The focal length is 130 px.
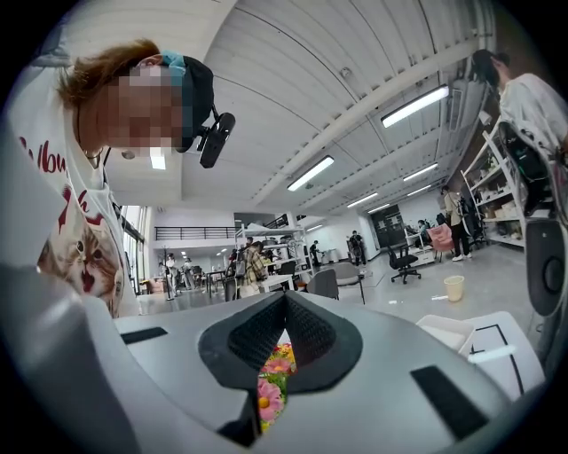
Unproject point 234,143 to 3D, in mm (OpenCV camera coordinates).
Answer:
(-837, -1340, 1893)

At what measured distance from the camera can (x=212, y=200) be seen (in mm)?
3311

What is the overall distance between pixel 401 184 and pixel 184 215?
8.38m

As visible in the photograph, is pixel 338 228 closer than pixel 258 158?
No

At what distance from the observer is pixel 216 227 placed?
182.49 inches

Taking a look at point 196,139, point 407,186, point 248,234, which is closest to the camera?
point 196,139

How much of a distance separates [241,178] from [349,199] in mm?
4107

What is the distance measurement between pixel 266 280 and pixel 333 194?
135.83 inches

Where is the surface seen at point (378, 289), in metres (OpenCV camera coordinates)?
(1.918, 1.333, 2.313)

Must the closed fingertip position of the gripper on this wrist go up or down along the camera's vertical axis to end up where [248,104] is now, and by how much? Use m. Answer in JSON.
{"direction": "up", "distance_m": 1.601}

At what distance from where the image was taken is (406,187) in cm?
413.7

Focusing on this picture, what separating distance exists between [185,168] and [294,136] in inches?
81.69

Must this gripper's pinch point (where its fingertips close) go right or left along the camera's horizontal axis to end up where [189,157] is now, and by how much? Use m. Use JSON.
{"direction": "left", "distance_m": 1.662}

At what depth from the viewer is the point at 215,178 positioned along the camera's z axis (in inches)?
102.75

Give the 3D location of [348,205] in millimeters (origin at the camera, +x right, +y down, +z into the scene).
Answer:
(2355, -777, 4799)

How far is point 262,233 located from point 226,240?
1.93 m

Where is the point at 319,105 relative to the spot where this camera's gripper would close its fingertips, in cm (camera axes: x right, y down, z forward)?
(46.6, -175.4, 137.2)

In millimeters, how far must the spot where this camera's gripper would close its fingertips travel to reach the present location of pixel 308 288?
1733

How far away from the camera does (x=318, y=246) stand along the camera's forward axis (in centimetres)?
499.7

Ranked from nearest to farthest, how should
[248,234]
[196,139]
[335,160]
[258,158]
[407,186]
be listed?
[196,139] < [258,158] < [335,160] < [248,234] < [407,186]

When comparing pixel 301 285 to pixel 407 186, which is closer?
pixel 301 285

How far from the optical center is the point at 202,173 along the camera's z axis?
7.696ft

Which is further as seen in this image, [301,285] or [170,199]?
[301,285]

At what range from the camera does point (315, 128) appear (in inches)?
74.30

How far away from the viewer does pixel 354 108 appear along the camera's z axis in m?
1.47

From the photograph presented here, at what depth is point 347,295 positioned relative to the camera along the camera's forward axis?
2.54 metres

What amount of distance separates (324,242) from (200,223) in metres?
4.67
